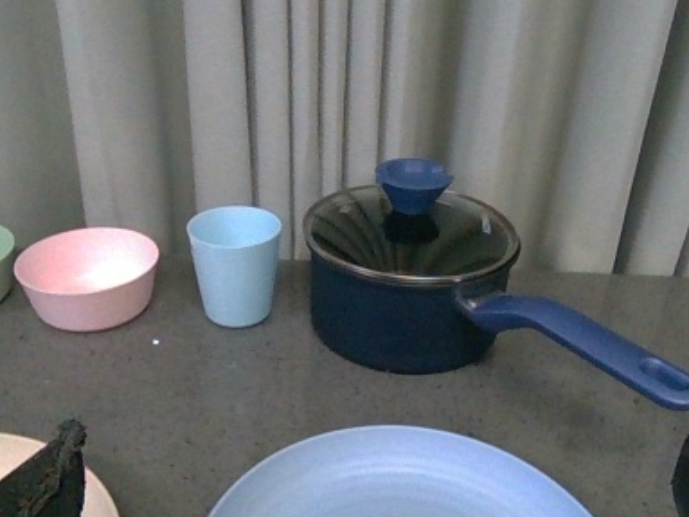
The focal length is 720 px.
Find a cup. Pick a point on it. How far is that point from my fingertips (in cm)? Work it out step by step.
Where the fingertips would meet: at (369, 456), depth: about 10.0 cm
Cup: at (234, 285), depth: about 58.2 cm
Ahead = object depth - fingertip depth = 58.2 - 10.0 = 48.2 cm
Right of the fingertips: about -7.2 cm
Down from the fingertips: about -3.0 cm
Total distance = sqrt(ahead^2 + right^2 + down^2) = sqrt(48.2^2 + (-7.2)^2 + (-3.0)^2) = 48.8 cm
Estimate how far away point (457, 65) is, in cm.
63.2
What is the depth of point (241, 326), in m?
0.61
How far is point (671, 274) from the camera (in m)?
0.71
